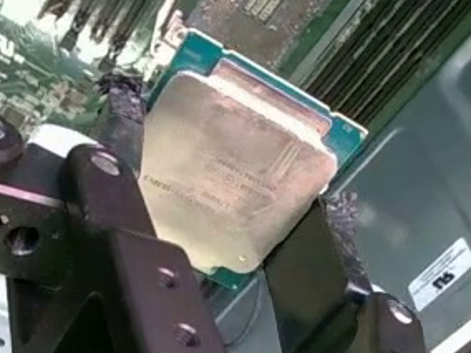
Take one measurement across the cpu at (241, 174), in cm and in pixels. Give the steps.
Actual size ≈ 4.2 cm
Edge pixels: (146, 114), (304, 214)
Size in pixels = √((304 - 146)² + (214 - 114)²) = 187 px
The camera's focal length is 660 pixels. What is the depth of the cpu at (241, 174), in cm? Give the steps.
Depth = focal length × actual size / size in pixels = 660 × 4.2 / 187 = 14.8 cm
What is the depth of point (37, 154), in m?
0.113
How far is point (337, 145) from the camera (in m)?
0.144
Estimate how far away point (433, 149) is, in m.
0.295
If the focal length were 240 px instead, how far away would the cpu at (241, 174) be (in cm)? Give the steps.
Depth = focal length × actual size / size in pixels = 240 × 4.2 / 187 = 5.4 cm
